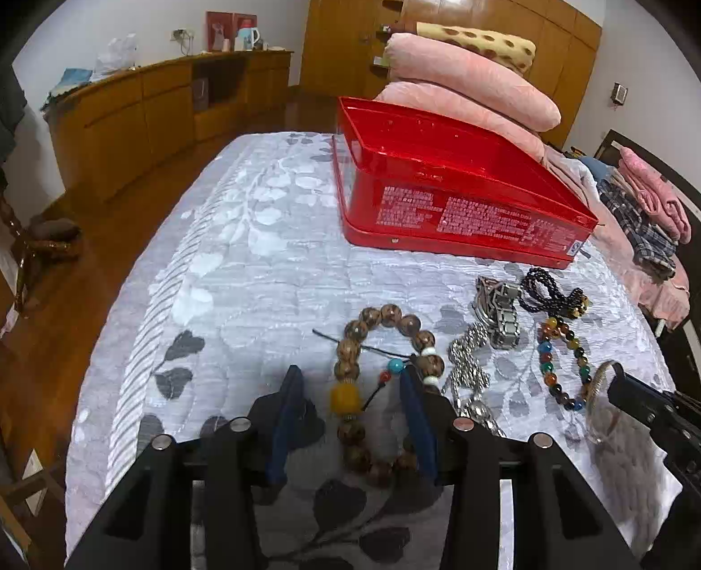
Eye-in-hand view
Query: Work out how far point (x=157, y=251) is from the camera's viewpoint. No need to be exact.
Result: 16cm.
Query: Which is farther away in this picture, point (x=548, y=439) or point (x=317, y=152)?
Result: Point (x=317, y=152).
Query: What's the distance to point (x=250, y=101) from the camera position? No need to be exact.
Result: 175cm.
Query: From where this photo was taken, how far away is point (x=206, y=306)? No need to be exact.
Result: 14cm.
